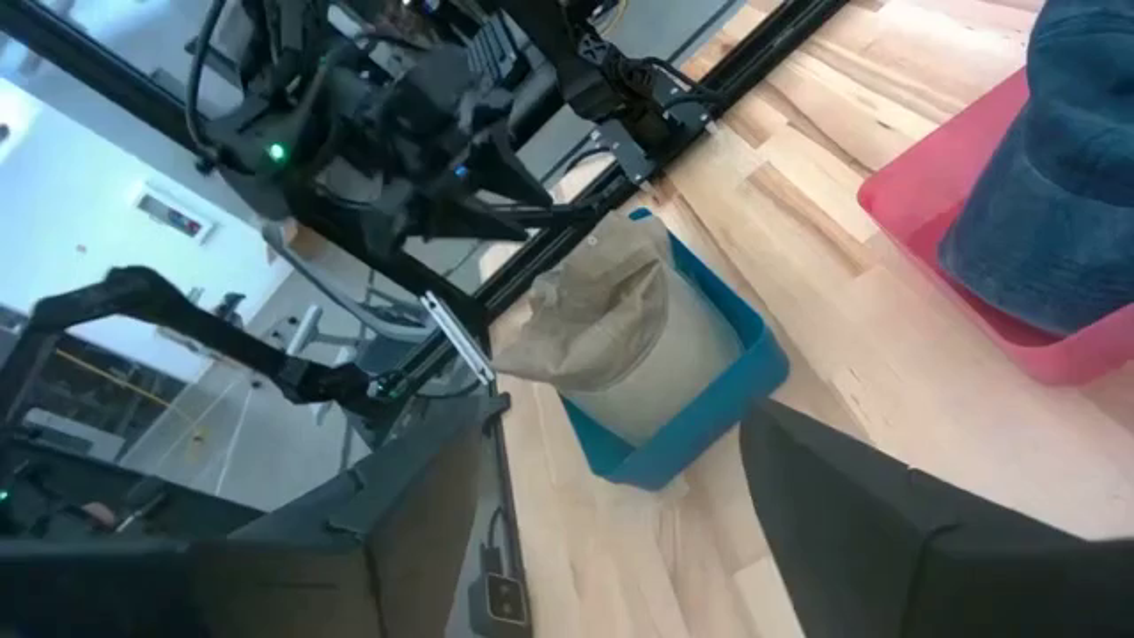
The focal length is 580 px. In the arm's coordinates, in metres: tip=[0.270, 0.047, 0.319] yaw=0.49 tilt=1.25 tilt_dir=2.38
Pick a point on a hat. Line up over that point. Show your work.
Hat: pixel (1037, 245)
Going straight down, the gripper lands: below the image
Offset right in the image ≈ 0.117 m
Offset up in the image ≈ 0.205 m
Image right, in the arm's axes = (cos(yaw), sin(yaw)) = (cos(0.49), sin(0.49)) = (0.882, 0.471)
Image up, in the arm's axes = (-sin(yaw), cos(yaw)) = (-0.471, 0.882)
Move = offset right × image right + offset up × image up = 0.117 × (0.882, 0.471) + 0.205 × (-0.471, 0.882) = (0.007, 0.236) m
Goal = tip + move = (0.270, 0.047) + (0.007, 0.236) = (0.277, 0.283) m
Distance to move = √(0.007² + 0.236²) = 0.236 m
Lined up to begin with (within 0.02 m)? 0.236 ≥ 0.02, so no
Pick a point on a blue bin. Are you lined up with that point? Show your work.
Blue bin: pixel (647, 466)
Going straight down, the gripper lands: below the image
Offset right in the image ≈ -0.184 m
Offset up in the image ≈ 0.182 m
Image right, in the arm's axes = (cos(yaw), sin(yaw)) = (cos(0.49), sin(0.49)) = (0.882, 0.471)
Image up, in the arm's axes = (-sin(yaw), cos(yaw)) = (-0.471, 0.882)
Move = offset right × image right + offset up × image up = -0.184 × (0.882, 0.471) + 0.182 × (-0.471, 0.882) = (-0.248, 0.074) m
Goal = tip + move = (0.270, 0.047) + (-0.248, 0.074) = (0.022, 0.121) m
Distance to move = √((-0.248)² + 0.074²) = 0.259 m
Lined up (within 0.02 m)? 0.259 ≥ 0.02, so no
